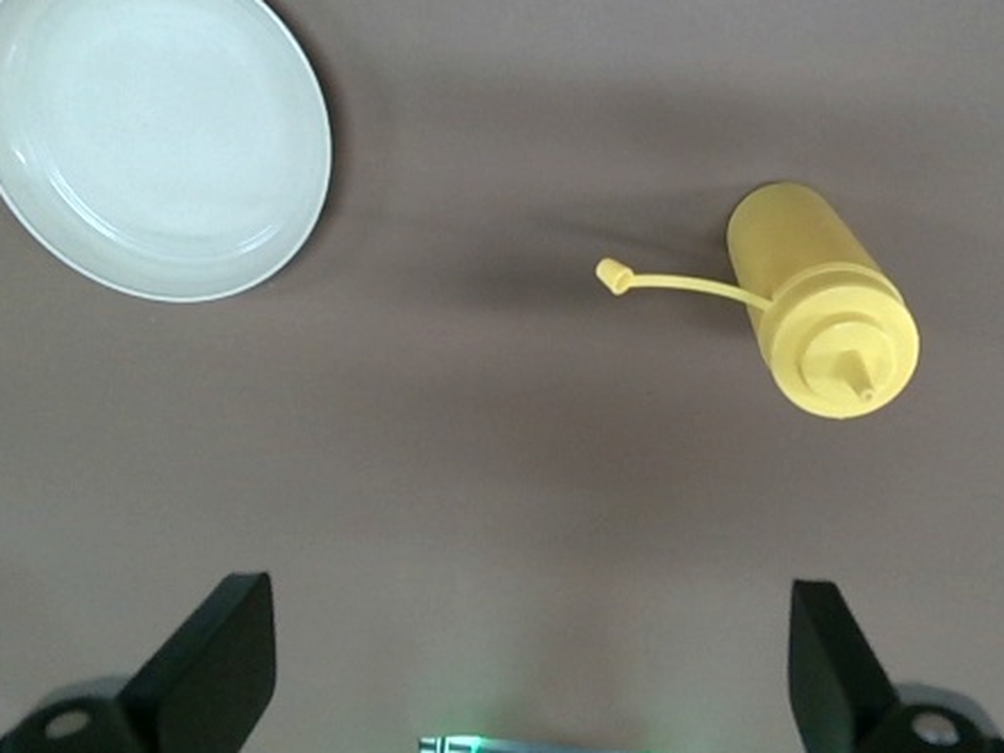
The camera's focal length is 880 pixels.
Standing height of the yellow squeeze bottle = 19.2 centimeters
